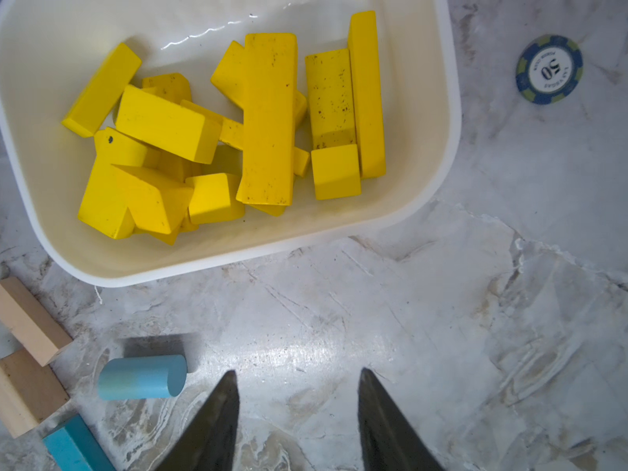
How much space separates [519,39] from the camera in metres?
0.187

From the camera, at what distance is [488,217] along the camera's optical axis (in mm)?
202

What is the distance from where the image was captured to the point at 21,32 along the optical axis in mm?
140

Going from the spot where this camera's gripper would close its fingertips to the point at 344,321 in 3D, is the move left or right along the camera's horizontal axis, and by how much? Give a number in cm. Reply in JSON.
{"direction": "right", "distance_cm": 2.9}

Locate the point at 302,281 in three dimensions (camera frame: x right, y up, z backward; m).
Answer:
(-0.010, -0.035, -0.213)

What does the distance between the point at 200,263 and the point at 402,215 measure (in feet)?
0.369

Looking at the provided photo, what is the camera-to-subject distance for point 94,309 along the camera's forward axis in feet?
0.732

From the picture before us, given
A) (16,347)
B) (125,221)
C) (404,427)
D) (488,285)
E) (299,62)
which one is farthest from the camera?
(16,347)

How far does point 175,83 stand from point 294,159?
10.0 centimetres

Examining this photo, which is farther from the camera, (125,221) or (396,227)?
(396,227)

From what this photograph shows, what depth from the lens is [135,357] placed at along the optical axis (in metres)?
0.216

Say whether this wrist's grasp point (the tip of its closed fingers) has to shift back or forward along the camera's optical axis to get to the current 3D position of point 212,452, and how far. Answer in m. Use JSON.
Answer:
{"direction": "back", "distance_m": 0.029}

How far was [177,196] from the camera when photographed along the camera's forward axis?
15.4 centimetres

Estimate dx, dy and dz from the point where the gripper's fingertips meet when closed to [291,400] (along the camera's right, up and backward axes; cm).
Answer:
(-1.4, -8.2, -13.2)

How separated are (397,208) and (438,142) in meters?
0.039

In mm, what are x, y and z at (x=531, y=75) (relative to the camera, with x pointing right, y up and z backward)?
(147, 102, -188)

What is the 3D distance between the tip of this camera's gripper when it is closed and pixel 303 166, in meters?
0.118

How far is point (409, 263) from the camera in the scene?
0.208m

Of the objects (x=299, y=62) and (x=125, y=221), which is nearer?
(x=125, y=221)

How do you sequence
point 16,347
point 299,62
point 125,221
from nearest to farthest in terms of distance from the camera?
1. point 125,221
2. point 299,62
3. point 16,347

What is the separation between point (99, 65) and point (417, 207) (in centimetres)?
22.9

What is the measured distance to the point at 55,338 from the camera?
8.55 inches

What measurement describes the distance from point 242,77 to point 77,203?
0.135m

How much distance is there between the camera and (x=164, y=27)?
17.6 centimetres

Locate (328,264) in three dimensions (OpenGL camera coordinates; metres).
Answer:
(0.011, -0.021, -0.211)

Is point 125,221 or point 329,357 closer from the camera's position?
point 125,221

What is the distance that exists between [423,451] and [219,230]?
0.526 ft
